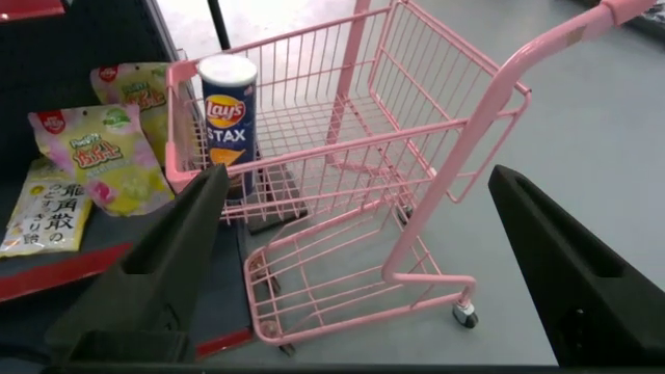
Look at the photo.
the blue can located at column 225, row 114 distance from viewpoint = 0.42 metres.
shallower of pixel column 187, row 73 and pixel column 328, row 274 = Pixel column 187, row 73.
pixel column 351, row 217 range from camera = 1.13 metres.
